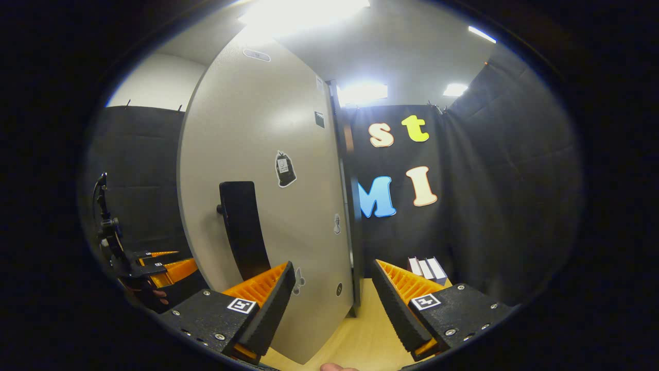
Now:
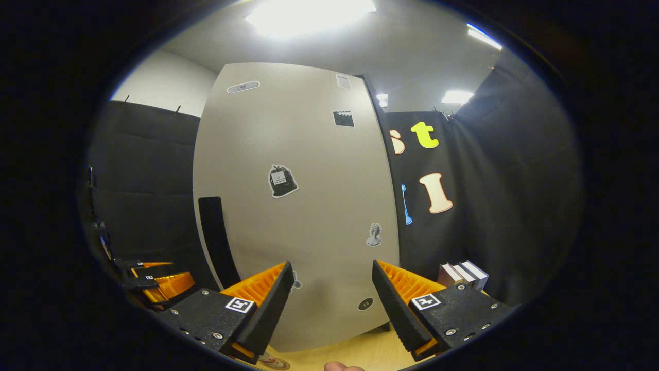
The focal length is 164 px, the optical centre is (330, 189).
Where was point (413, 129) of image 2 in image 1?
[403, 122]
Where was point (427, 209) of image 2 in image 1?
[411, 202]
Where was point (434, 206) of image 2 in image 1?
[418, 199]
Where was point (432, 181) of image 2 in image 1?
[418, 174]
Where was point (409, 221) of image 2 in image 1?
[390, 213]
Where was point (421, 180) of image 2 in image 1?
[408, 173]
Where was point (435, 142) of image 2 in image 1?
[426, 136]
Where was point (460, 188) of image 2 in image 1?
[446, 183]
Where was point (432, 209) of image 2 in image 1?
[416, 202]
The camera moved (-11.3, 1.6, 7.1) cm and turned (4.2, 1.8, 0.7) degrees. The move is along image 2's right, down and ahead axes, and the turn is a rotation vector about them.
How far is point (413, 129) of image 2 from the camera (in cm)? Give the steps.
In image 1: (403, 122)
Lens distortion: too large to triangulate
Depth ≈ 111.4 cm
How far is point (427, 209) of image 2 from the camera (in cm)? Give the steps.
In image 1: (411, 202)
Lens distortion: too large to triangulate
Depth ≈ 85.0 cm
